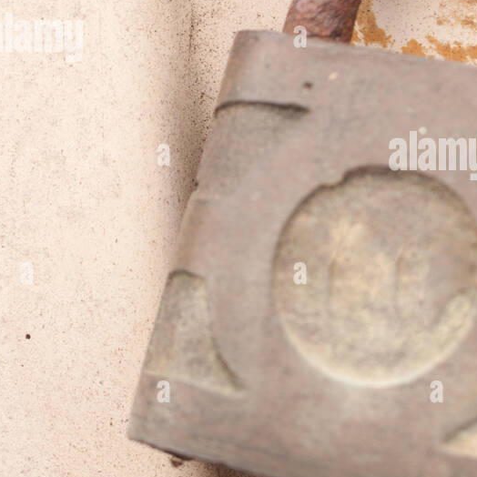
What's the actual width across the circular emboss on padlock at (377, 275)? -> 2.0 centimetres
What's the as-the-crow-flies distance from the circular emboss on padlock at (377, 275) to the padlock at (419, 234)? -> 0.5 centimetres
